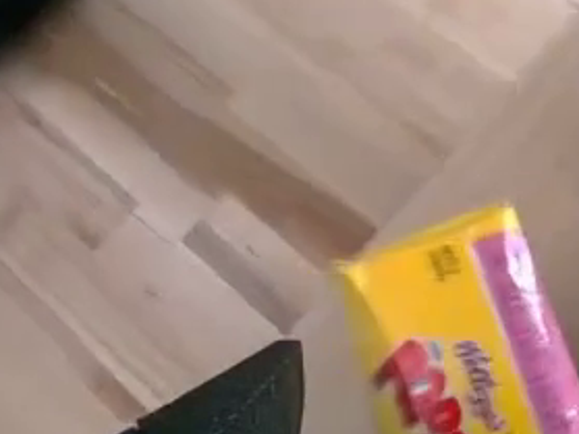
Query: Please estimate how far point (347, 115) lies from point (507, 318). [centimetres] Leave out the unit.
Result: 33.8
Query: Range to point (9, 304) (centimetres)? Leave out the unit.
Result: 47.3
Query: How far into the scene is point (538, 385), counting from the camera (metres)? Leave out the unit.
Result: 0.122
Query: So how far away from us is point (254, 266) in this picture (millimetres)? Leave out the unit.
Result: 436
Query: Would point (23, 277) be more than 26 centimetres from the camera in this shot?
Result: Yep
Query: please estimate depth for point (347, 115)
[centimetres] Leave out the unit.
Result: 45.4
